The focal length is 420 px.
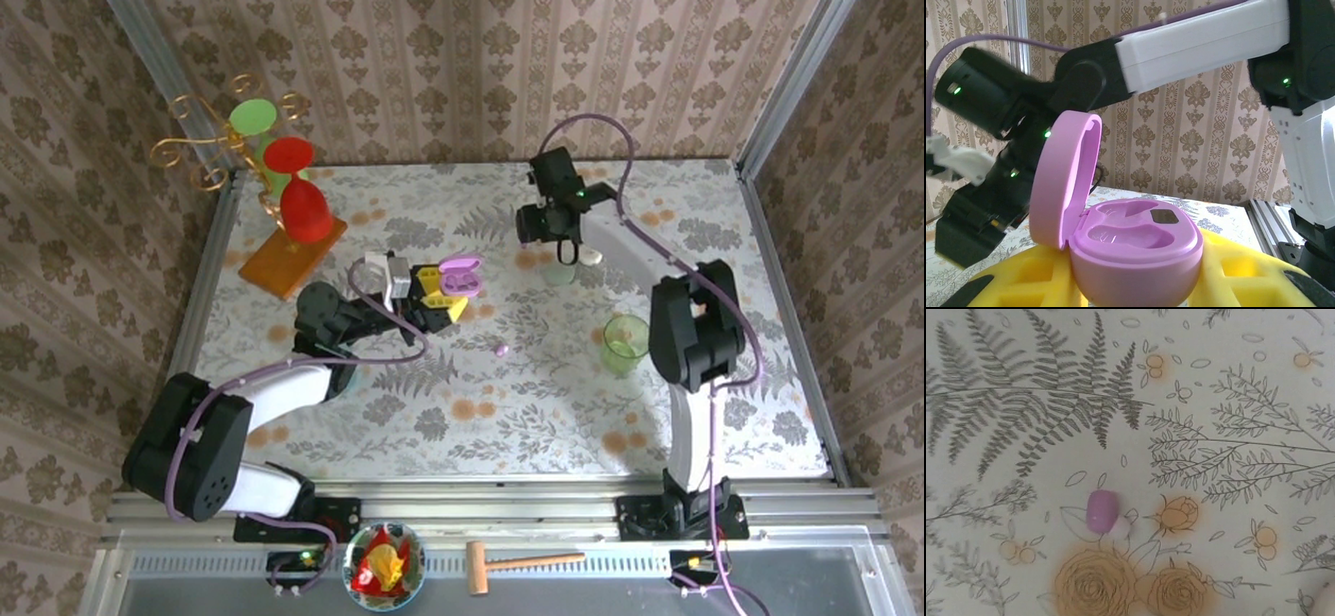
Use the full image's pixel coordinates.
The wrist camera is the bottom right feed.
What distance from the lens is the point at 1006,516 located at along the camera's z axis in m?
0.21

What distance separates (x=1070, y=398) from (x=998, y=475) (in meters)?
0.06

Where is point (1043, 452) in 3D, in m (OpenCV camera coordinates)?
(-0.046, -0.005, 0.220)

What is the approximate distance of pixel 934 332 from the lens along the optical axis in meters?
0.24

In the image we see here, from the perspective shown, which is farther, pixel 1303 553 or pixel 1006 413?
pixel 1006 413

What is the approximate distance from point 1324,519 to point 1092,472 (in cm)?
12.1

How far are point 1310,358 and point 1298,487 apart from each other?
72 millimetres

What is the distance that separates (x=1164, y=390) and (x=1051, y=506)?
0.281ft

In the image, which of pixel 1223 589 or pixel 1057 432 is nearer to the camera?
pixel 1223 589

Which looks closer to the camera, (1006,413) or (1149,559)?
(1149,559)

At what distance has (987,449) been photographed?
0.22 metres

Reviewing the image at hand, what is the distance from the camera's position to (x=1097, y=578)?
8.01 inches

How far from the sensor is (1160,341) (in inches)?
9.21

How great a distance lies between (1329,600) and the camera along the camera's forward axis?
18.3 centimetres

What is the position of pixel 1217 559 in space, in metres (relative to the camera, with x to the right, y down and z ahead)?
(0.043, 0.048, 0.204)

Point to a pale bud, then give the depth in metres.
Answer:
[1120, 527], 0.206 metres

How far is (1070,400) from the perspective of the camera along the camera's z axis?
0.743ft

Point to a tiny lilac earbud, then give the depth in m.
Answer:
(1101, 511), 0.197 m

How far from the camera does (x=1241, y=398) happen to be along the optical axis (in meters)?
0.22
